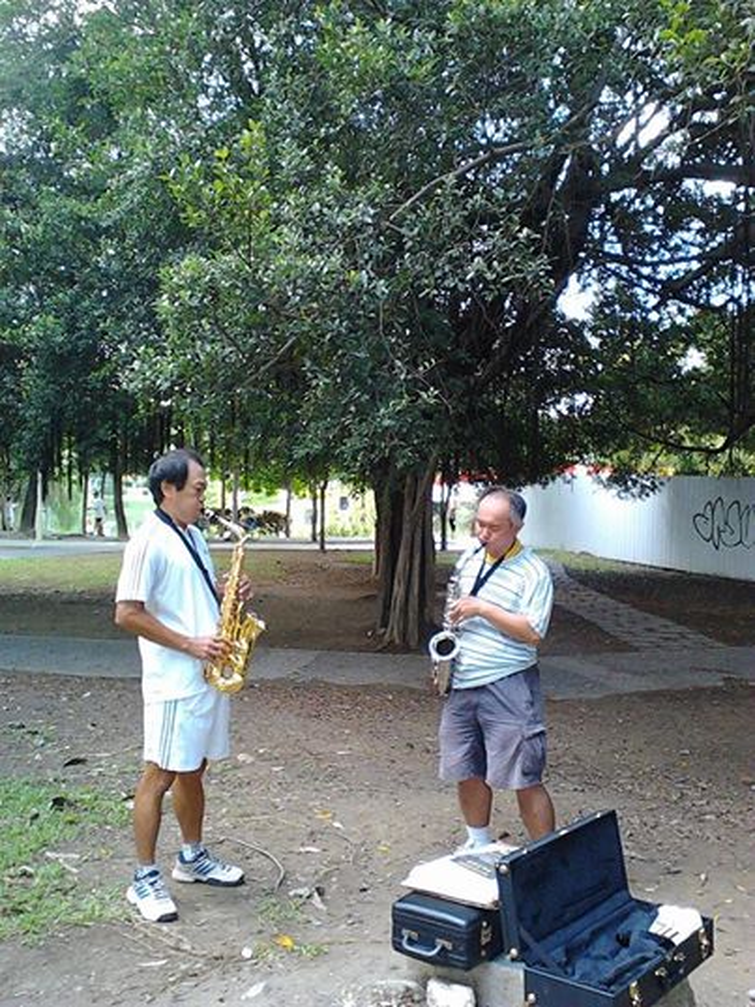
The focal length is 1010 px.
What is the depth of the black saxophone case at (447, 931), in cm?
321.7
